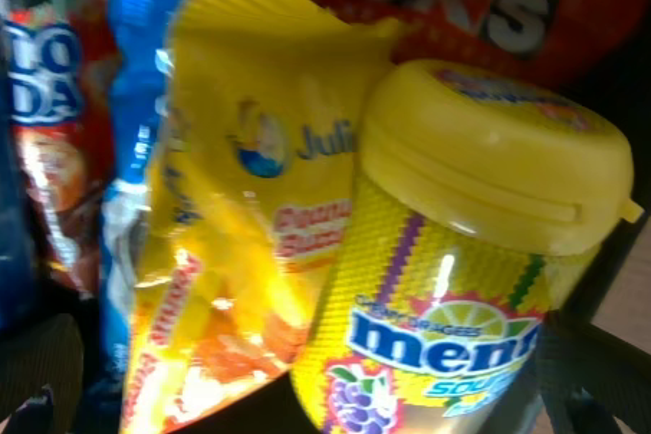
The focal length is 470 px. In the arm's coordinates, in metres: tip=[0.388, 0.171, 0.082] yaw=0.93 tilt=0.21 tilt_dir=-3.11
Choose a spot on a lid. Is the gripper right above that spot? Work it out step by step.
Lid: at (499, 158)
Where the gripper would land: (304, 334)
Offset right in the picture: about 0.035 m
Offset up in the picture: about 0.041 m
Picture right, in the arm's axes = (cos(yaw), sin(yaw)) = (cos(0.93), sin(0.93)) = (0.598, 0.802)
Picture up, in the arm's axes = (-sin(yaw), cos(yaw)) = (-0.802, 0.598)
Move = offset right * picture right + offset up * picture up = 0.035 * (0.598, 0.802) + 0.041 * (-0.802, 0.598) = (-0.012, 0.053) m
Target = tip + move = (0.388, 0.171) + (-0.012, 0.053) = (0.376, 0.224) m
Distance to move = sqrt((-0.012)^2 + 0.053^2) = 0.054 m
Lined up (within 0.02 m)? 0.054 >= 0.02, so no
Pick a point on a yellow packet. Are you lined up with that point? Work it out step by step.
Yellow packet: at (279, 66)
Where the gripper would land: (304, 334)
Offset right in the picture: about -0.004 m
Offset up in the picture: about 0.056 m
Picture right, in the arm's axes = (cos(yaw), sin(yaw)) = (cos(0.93), sin(0.93)) = (0.598, 0.802)
Picture up, in the arm's axes = (-sin(yaw), cos(yaw)) = (-0.802, 0.598)
Move = offset right * picture right + offset up * picture up = -0.004 * (0.598, 0.802) + 0.056 * (-0.802, 0.598) = (-0.047, 0.030) m
Target = tip + move = (0.388, 0.171) + (-0.047, 0.030) = (0.341, 0.201) m
Distance to move = sqrt((-0.047)^2 + 0.030^2) = 0.056 m
Lined up (within 0.02 m)? 0.056 >= 0.02, so no
